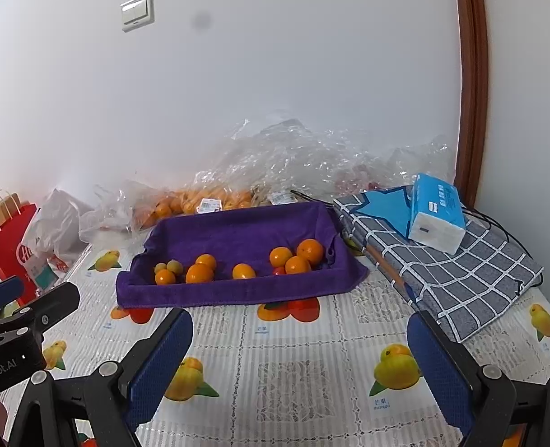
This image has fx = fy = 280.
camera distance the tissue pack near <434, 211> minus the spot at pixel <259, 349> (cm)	6.8
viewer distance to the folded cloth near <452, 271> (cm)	34.5
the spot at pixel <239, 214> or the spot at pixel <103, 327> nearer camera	spot at pixel <103, 327>
